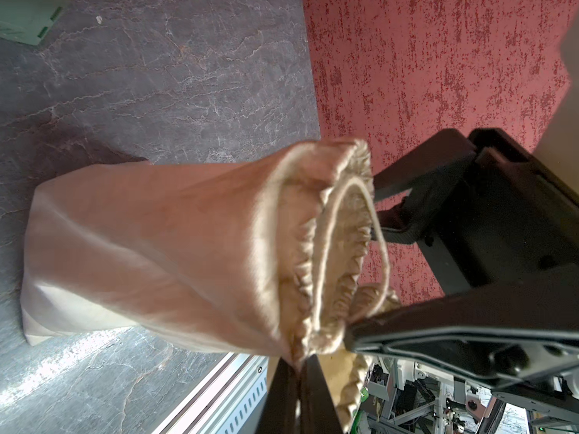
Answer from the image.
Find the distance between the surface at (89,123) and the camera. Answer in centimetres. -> 27.3 centimetres
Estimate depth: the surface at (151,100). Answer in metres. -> 0.322 metres
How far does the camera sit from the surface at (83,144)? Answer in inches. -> 10.6 inches
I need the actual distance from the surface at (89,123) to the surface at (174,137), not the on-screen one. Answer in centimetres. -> 9.1 centimetres
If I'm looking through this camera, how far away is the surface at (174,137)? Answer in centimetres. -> 34.7 centimetres
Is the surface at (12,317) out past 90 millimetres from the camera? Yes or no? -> yes
